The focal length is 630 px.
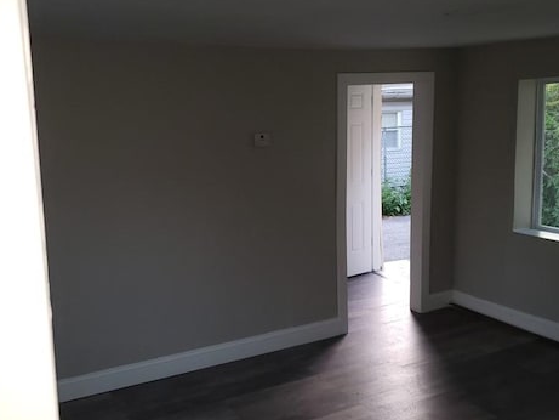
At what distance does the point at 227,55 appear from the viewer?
414cm

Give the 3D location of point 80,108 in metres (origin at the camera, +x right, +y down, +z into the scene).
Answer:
(-1.17, -0.60, 3.75)

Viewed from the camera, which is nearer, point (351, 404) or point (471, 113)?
point (351, 404)

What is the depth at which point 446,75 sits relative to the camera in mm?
5074

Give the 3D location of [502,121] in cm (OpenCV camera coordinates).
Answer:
(174, -68, 478)

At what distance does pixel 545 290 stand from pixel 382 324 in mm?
1290

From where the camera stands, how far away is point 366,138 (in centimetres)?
646

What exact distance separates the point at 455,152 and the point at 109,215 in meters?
2.89

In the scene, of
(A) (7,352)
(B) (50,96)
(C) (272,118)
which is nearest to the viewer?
(A) (7,352)

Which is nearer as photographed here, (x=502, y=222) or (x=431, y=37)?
(x=431, y=37)

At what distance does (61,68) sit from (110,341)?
67.2 inches

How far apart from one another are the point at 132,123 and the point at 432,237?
8.88ft

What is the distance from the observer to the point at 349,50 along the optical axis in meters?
4.58

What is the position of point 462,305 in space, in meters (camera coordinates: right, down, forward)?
(1.60, 0.83, 5.38)

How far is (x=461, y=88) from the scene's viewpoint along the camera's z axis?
5.09 meters

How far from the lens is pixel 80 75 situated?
12.2 feet

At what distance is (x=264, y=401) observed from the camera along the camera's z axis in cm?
386

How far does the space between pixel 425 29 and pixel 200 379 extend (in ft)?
8.61

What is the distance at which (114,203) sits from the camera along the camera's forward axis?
3927mm

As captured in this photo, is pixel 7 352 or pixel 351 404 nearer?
pixel 7 352

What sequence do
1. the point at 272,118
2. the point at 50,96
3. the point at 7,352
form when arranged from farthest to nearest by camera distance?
the point at 272,118
the point at 50,96
the point at 7,352

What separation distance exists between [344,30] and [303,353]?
2.33m

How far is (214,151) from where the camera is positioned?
4184mm
